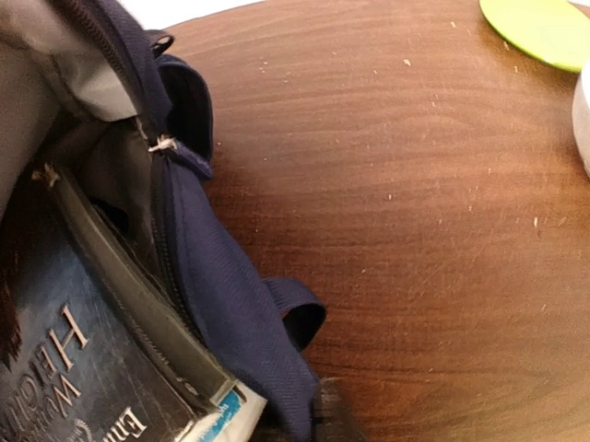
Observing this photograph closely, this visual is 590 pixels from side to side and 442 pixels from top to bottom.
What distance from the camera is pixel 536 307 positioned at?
0.503 feet

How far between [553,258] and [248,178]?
230mm

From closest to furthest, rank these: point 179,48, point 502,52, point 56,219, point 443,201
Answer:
point 56,219
point 443,201
point 502,52
point 179,48

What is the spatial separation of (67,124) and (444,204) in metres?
0.244

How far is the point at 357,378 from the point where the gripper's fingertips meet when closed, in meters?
0.092

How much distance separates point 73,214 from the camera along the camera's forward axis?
0.130m

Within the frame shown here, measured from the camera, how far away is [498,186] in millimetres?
188

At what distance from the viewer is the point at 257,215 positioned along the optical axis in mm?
224

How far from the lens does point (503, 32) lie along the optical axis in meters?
0.221

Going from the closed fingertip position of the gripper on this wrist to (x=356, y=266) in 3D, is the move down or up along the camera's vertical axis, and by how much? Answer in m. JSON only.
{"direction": "up", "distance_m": 0.025}

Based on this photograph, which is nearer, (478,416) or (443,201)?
(478,416)

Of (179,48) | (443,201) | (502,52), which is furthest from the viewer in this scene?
(179,48)

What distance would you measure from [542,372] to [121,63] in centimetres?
25.7

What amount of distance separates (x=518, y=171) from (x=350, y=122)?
135 millimetres

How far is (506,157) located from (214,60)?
30.5 centimetres

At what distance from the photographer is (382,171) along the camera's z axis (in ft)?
0.699

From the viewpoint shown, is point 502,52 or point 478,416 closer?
point 478,416

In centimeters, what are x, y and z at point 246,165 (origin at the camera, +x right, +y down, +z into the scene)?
(-4.2, -4.3, 24.3)

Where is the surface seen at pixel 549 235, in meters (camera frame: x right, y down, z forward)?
(0.171, 0.011, 0.166)

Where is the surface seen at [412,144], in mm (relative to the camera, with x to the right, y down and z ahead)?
(83, -55, 215)

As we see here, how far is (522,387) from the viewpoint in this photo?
13.8cm

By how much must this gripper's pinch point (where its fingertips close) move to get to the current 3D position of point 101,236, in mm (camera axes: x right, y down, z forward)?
(-90, -47, 29)

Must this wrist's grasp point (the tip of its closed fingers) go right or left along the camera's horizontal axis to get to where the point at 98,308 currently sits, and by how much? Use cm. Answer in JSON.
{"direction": "left", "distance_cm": 9.1}

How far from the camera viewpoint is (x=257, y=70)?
0.934ft

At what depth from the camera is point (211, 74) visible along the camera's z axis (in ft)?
0.991

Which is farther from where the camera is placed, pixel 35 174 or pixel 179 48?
pixel 179 48
